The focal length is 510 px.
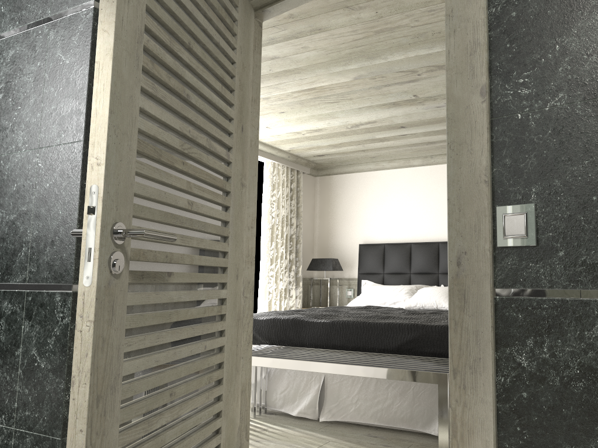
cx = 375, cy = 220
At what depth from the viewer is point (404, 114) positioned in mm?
5181

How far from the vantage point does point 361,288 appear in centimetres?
712

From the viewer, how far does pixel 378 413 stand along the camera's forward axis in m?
3.79

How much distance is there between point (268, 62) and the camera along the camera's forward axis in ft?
13.1

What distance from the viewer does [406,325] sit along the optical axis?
12.6ft

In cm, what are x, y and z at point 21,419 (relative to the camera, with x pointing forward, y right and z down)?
(194, -135, 76)

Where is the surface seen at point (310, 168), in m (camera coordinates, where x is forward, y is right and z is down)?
(7.59, -0.96, -0.76)

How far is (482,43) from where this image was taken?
1699 mm

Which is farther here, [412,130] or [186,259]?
[412,130]

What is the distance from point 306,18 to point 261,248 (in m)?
3.78

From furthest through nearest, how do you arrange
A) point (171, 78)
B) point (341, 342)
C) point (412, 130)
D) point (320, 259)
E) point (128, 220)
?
1. point (320, 259)
2. point (412, 130)
3. point (341, 342)
4. point (171, 78)
5. point (128, 220)

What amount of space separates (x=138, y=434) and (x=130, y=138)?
0.87 meters

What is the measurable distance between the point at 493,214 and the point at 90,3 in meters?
1.78

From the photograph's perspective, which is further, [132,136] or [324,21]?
[324,21]

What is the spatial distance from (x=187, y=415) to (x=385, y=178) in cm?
568

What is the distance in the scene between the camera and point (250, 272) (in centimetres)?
245

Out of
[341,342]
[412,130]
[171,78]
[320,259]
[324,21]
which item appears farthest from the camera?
[320,259]

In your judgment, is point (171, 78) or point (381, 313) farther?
point (381, 313)

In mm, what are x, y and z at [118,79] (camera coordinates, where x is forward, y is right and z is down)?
(1428, -720, -394)

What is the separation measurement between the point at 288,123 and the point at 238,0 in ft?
10.6

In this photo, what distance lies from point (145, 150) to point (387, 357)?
253 cm

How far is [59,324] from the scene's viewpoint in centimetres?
191

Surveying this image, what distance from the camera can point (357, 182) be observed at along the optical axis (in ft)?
24.7
